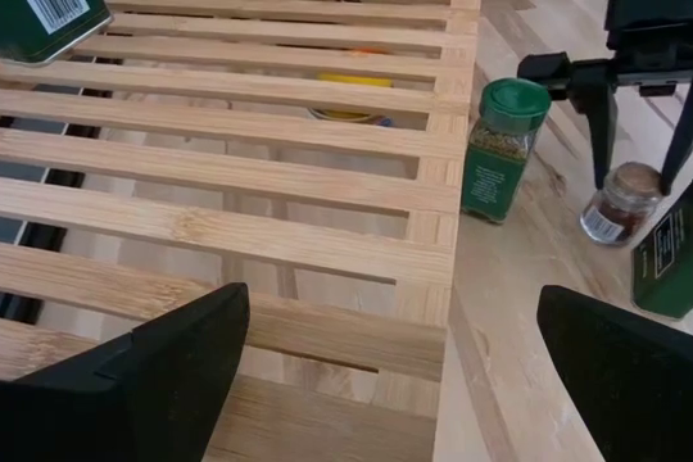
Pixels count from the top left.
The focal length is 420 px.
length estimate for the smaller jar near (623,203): 6.3 centimetres
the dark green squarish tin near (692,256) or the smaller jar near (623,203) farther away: the smaller jar
